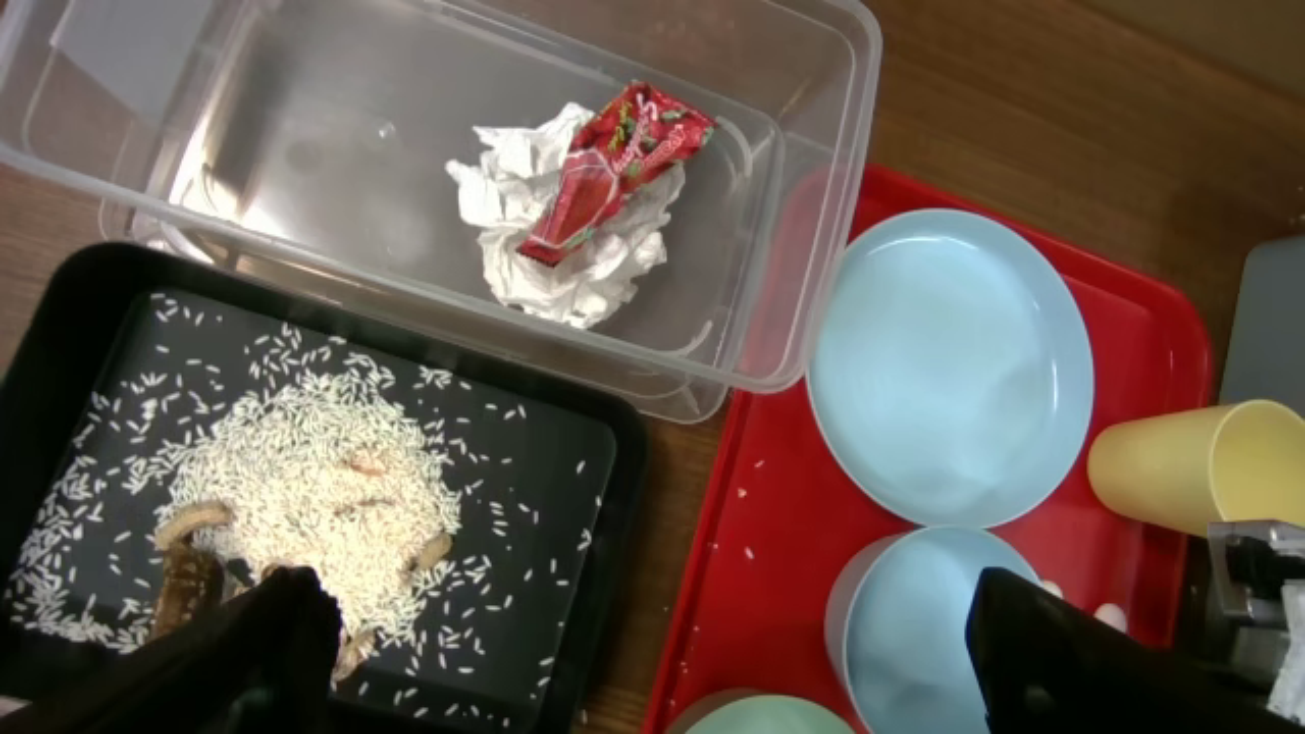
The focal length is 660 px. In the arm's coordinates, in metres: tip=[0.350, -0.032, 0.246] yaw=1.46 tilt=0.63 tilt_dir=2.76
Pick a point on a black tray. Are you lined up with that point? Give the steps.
Black tray: pixel (592, 551)
Where the gripper would land, going straight down: (559, 506)
Gap right in the image ≈ 0.018 m
Gap up in the image ≈ -0.022 m
Image right, in the arm's axes = (cos(yaw), sin(yaw)) = (cos(1.46), sin(1.46)) = (0.111, 0.994)
Image up, in the arm's axes = (-sin(yaw), cos(yaw)) = (-0.994, 0.111)
Move = gap right * image right + gap up * image up = 0.018 * (0.111, 0.994) + (-0.022) * (-0.994, 0.111) = (0.024, 0.015) m
Goal = tip + move = (0.350, -0.032) + (0.024, 0.015) = (0.374, -0.017) m
Distance to move = sqrt(0.024^2 + 0.015^2) = 0.028 m
Lined up (within 0.02 m)? 0.028 >= 0.02, so no
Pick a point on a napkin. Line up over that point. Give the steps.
Napkin: pixel (508, 194)
Where the gripper would land, going straight down: (559, 506)
Gap right in the image ≈ -0.030 m
Gap up in the image ≈ 0.148 m
Image right, in the arm's axes = (cos(yaw), sin(yaw)) = (cos(1.46), sin(1.46)) = (0.111, 0.994)
Image up, in the arm's axes = (-sin(yaw), cos(yaw)) = (-0.994, 0.111)
Move = gap right * image right + gap up * image up = -0.030 * (0.111, 0.994) + 0.148 * (-0.994, 0.111) = (-0.150, -0.013) m
Goal = tip + move = (0.350, -0.032) + (-0.150, -0.013) = (0.200, -0.045) m
Distance to move = sqrt((-0.150)^2 + (-0.013)^2) = 0.151 m
Already lined up (within 0.02 m)? 0.151 >= 0.02, so no
